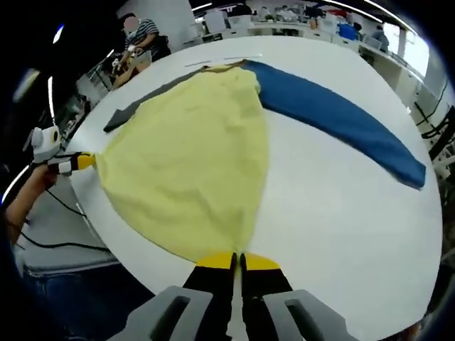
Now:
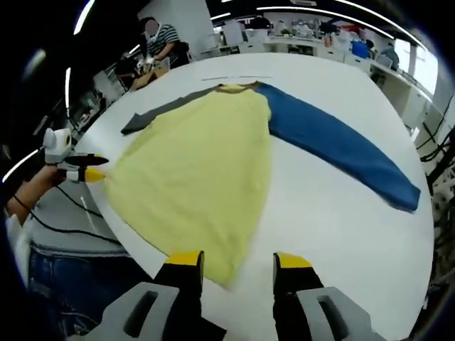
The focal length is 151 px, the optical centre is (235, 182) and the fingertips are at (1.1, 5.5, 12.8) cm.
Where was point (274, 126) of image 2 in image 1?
[266, 99]
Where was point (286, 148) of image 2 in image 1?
[281, 121]
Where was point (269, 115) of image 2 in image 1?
[260, 89]
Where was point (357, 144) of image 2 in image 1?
[356, 116]
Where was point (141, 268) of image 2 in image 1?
[129, 273]
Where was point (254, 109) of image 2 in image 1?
[243, 85]
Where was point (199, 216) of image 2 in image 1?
[195, 198]
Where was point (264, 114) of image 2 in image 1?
[254, 89]
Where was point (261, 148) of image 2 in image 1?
[254, 121]
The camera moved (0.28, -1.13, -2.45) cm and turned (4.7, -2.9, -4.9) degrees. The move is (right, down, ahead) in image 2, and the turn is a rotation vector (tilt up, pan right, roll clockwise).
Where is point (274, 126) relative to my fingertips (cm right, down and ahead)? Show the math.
Match in image 1: (266, 99)
Lens distortion: too large to triangulate
Depth by eye ≈ 23.8 cm
Right of the camera ≈ 6.7 cm
Down from the camera ≈ -9.6 cm
From the fingertips = (right, down, depth) - fingertips = (6.7, -9.6, 23.8) - (1.1, 5.5, 12.8) = (5.6, -15.1, 11.0) cm
Between the fingers? no
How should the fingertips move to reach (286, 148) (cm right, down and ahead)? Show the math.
Match in image 1: (281, 121)
Lens distortion: too large to triangulate
Depth by eye ≈ 21.1 cm
Right of the camera ≈ 7.5 cm
Down from the camera ≈ -5.0 cm
From the fingertips = (right, down, depth) - fingertips = (7.5, -5.0, 21.1) - (1.1, 5.5, 12.8) = (6.4, -10.5, 8.3) cm
Between the fingers? no
